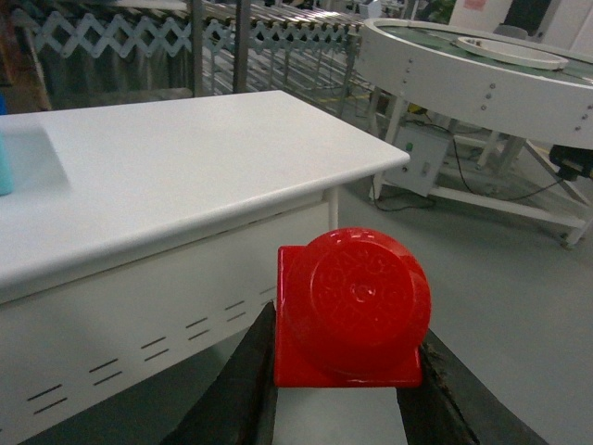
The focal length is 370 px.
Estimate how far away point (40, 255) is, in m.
0.43
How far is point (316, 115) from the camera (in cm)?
92.4
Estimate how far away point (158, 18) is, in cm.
166.0
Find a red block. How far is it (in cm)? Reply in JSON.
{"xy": [351, 320], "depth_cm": 6.8}
